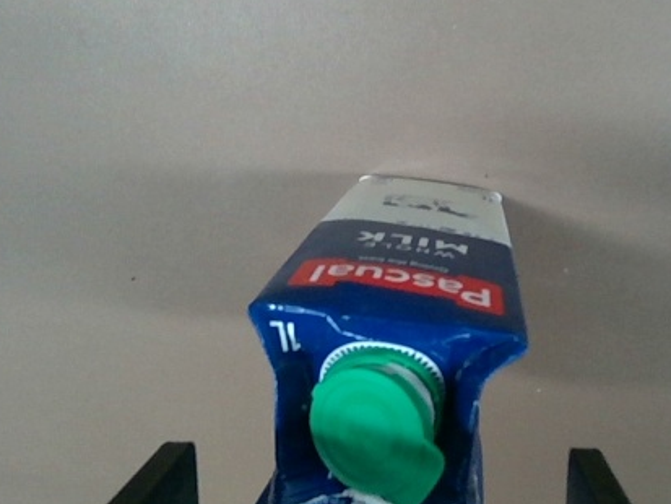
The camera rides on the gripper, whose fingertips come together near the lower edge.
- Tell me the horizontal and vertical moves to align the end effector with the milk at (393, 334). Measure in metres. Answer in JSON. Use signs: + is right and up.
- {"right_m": 0.003, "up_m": 0.042}
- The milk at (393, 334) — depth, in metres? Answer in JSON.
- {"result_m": 0.152}
